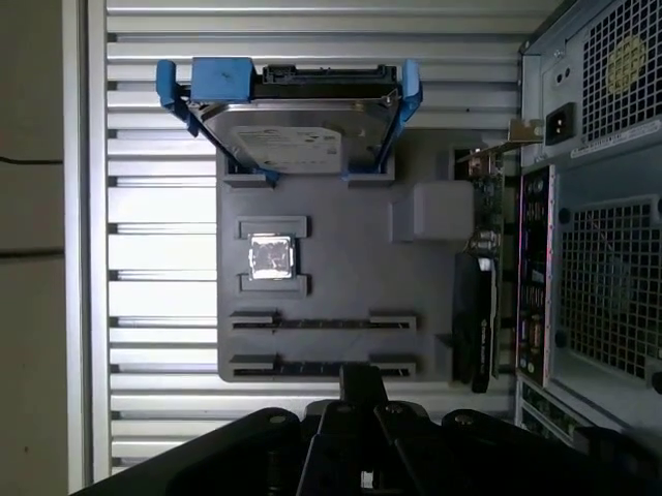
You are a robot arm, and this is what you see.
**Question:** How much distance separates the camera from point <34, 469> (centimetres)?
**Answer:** 118.4 cm

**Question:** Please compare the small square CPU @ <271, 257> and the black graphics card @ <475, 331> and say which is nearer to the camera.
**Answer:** the black graphics card

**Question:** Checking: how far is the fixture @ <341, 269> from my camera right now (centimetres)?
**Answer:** 33.2 cm

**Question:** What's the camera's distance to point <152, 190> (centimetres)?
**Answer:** 33.8 cm

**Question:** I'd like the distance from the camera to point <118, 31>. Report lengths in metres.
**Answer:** 0.335 m

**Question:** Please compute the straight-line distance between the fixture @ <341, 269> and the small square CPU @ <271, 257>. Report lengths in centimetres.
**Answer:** 5.7 cm

